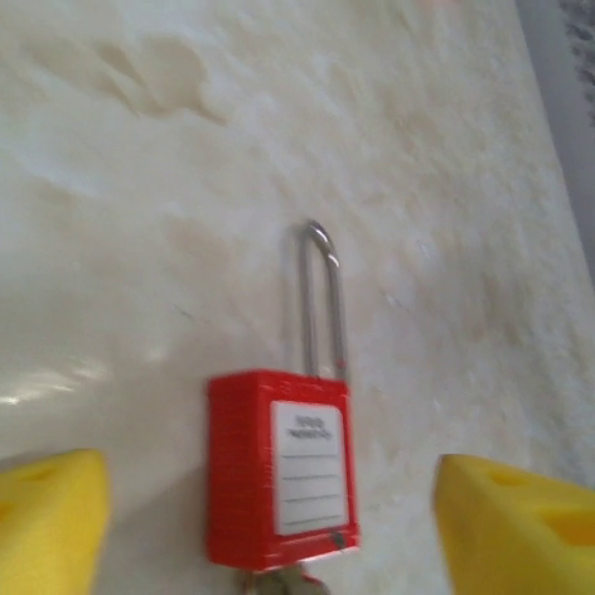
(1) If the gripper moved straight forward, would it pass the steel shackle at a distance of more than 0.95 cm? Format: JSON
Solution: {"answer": true}
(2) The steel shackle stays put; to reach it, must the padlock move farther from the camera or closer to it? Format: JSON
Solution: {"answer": "farther"}
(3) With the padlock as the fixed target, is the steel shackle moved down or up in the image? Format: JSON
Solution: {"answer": "down"}
